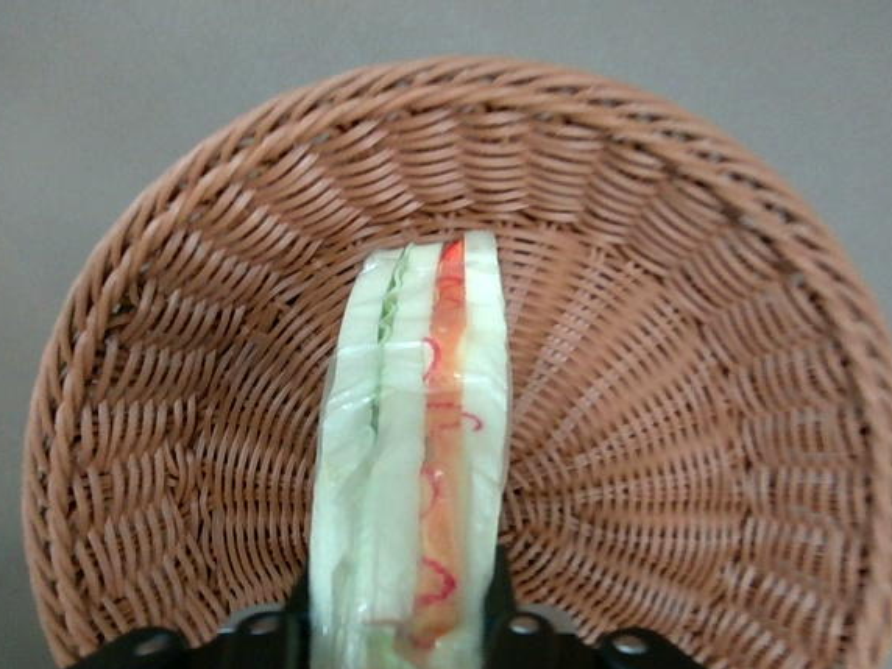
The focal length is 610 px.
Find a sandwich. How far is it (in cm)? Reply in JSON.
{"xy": [417, 453], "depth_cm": 14.2}
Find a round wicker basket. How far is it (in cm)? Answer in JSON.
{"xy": [704, 390], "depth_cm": 23.2}
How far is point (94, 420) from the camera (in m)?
0.21
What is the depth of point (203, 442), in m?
0.24
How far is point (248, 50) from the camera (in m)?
0.23
